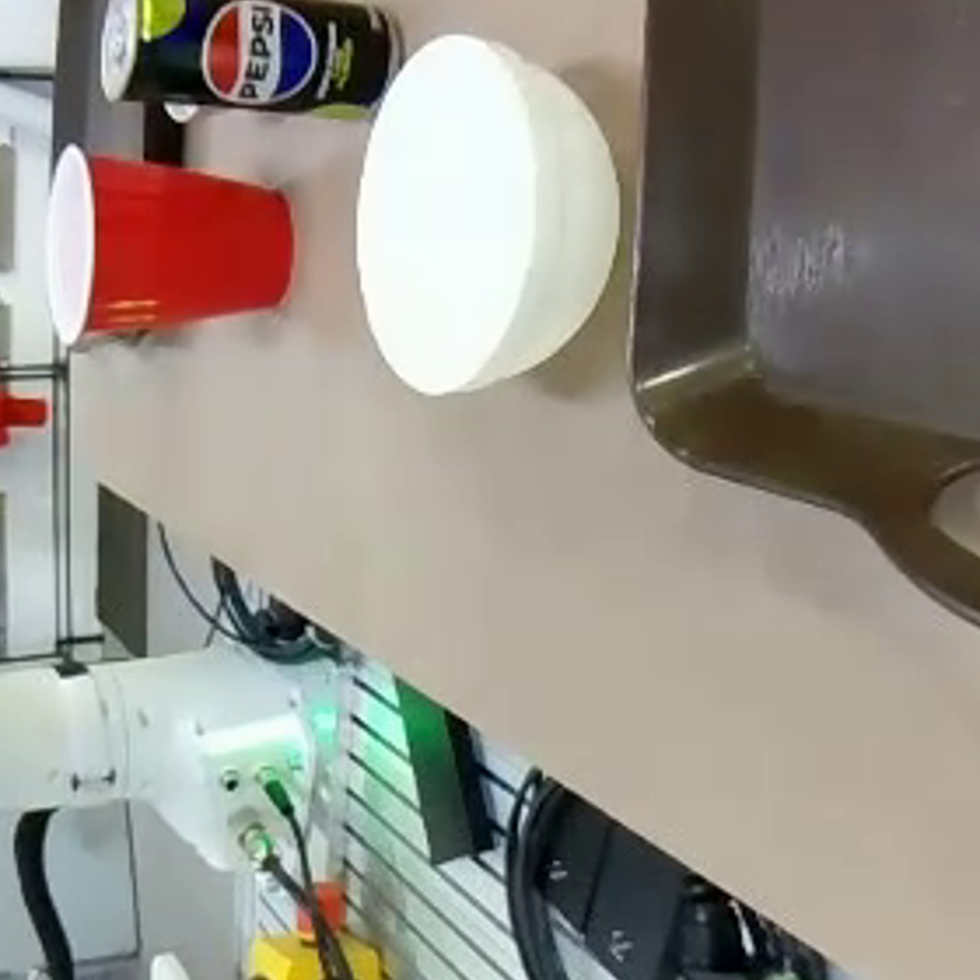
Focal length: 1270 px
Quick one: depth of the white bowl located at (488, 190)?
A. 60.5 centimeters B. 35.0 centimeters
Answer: B
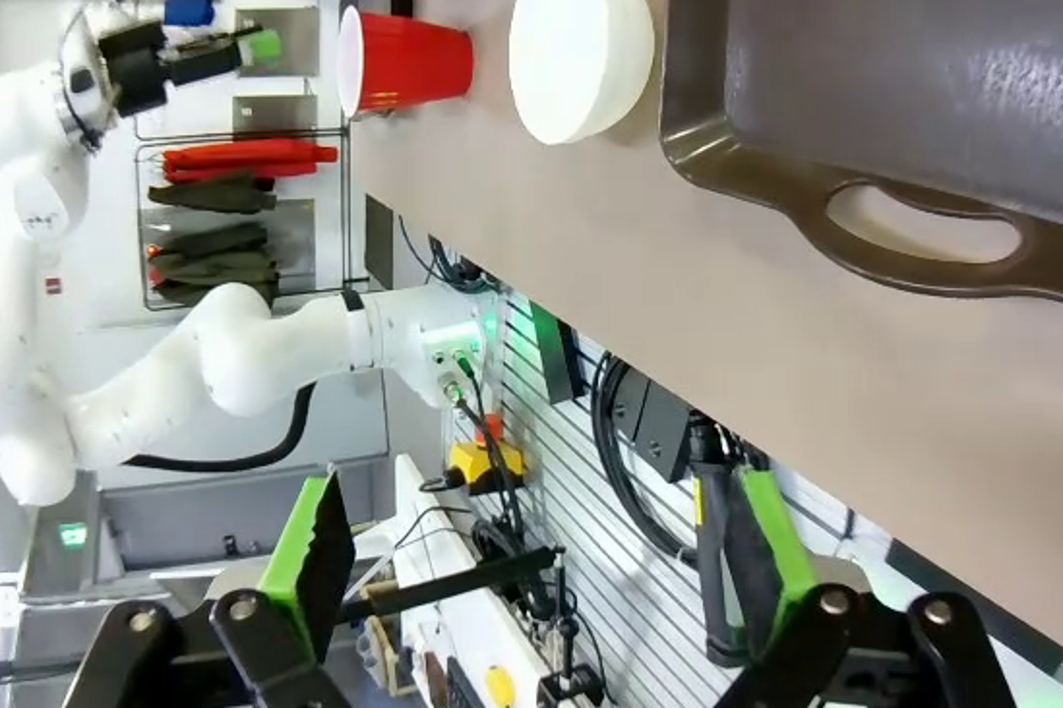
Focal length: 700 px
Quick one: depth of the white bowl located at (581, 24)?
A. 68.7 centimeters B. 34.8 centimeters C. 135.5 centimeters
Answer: B
